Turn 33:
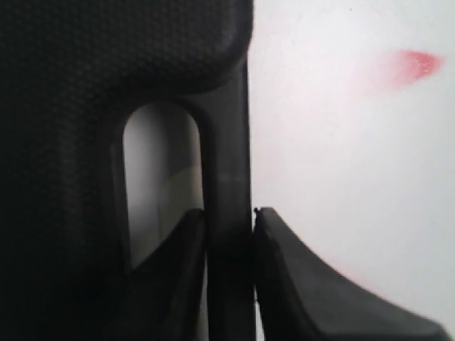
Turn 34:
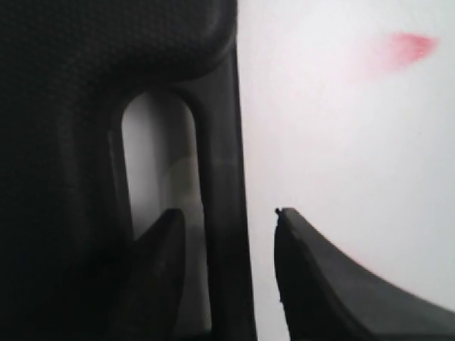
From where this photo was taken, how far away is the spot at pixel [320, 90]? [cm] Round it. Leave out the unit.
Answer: 15
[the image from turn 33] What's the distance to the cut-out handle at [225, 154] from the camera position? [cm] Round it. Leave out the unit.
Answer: 10
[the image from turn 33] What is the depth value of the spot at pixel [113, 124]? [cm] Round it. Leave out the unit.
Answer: 8
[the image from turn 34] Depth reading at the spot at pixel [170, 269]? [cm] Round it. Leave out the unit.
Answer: 10
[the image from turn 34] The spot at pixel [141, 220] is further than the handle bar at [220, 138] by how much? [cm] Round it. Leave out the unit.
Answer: 4
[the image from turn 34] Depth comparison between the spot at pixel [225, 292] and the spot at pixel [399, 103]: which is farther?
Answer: spot at pixel [399, 103]
